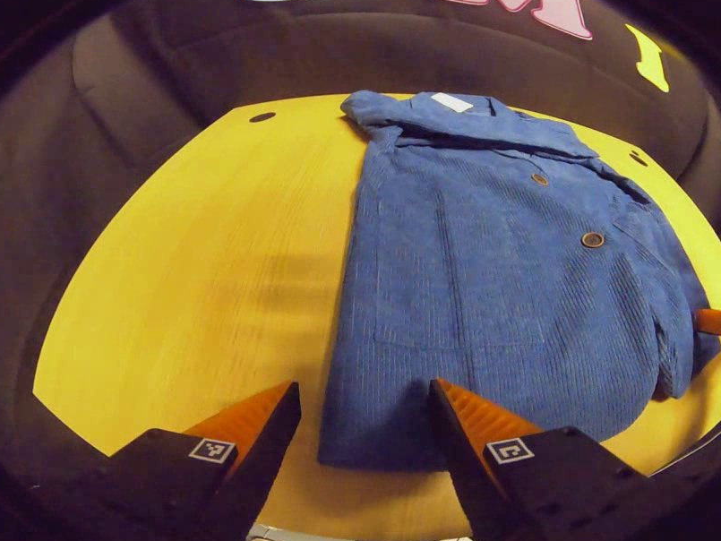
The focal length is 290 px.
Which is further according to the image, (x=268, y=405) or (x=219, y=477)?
(x=268, y=405)

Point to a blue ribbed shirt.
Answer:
(497, 272)

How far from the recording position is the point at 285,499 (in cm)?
11.3

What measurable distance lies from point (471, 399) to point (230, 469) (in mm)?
102

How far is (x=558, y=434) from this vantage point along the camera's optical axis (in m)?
0.063

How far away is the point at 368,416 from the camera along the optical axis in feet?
0.442

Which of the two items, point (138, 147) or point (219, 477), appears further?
point (138, 147)

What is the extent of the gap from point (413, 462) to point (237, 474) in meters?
0.101

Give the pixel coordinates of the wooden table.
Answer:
[210, 281]

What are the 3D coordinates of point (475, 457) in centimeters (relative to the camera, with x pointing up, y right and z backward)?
(-6.8, 3.8, -6.9)

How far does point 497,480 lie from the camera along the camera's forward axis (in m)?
0.051

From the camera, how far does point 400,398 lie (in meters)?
0.140

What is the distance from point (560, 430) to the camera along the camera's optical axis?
6.5 cm

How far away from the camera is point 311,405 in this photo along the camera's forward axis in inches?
5.95

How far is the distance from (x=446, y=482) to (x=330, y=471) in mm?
67

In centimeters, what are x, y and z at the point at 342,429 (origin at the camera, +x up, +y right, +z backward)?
(-9.6, -1.0, -13.1)

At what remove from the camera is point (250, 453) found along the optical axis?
0.071 meters

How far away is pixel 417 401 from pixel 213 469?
114 mm
